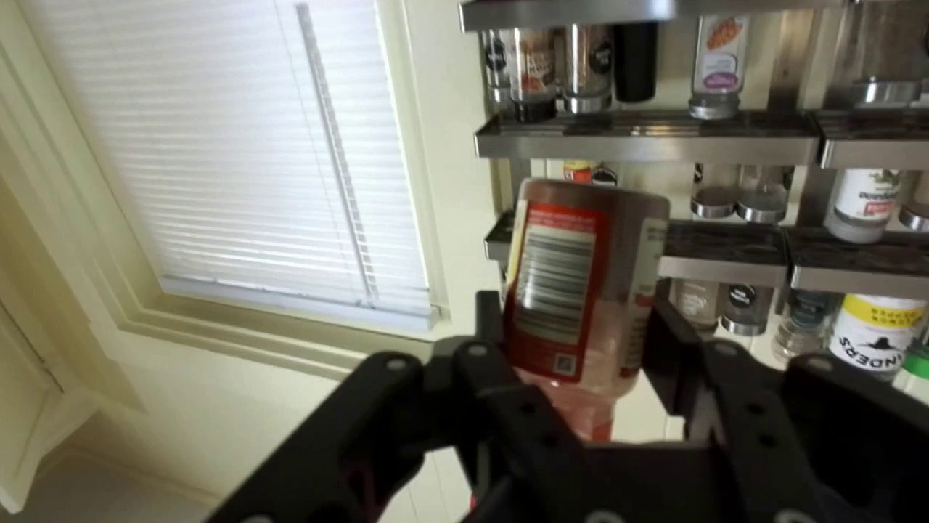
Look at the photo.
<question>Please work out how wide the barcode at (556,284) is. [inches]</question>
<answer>Looks like 0.8 inches.</answer>
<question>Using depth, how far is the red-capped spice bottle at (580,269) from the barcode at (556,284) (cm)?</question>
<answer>It's about 0.8 centimeters.</answer>
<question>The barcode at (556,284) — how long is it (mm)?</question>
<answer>Maybe 30 millimeters.</answer>
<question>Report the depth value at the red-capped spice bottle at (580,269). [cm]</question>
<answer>That's 14.2 centimeters.</answer>
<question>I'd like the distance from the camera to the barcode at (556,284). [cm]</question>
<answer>14.4 centimeters, roughly.</answer>
